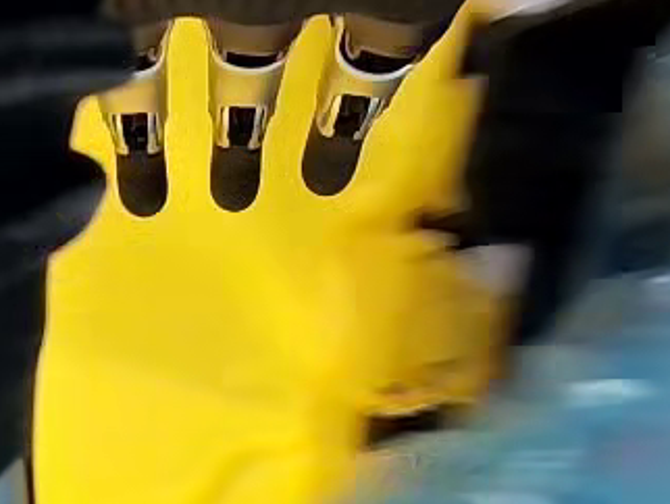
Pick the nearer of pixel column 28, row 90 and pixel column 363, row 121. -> Pixel column 28, row 90
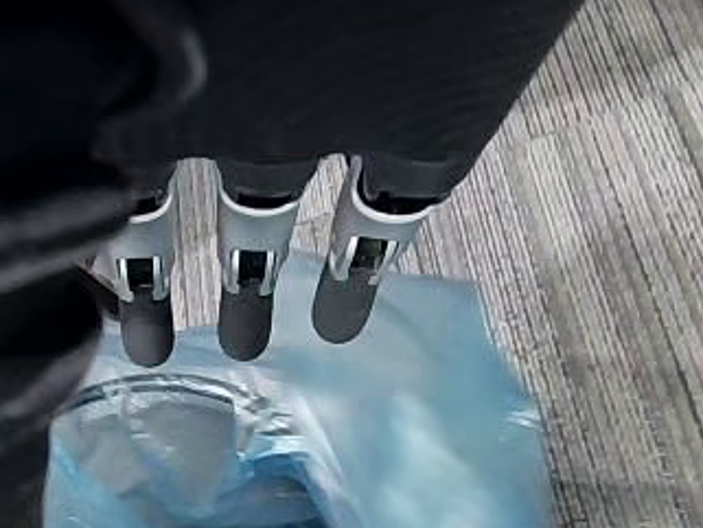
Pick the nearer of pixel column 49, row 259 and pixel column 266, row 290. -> Pixel column 49, row 259
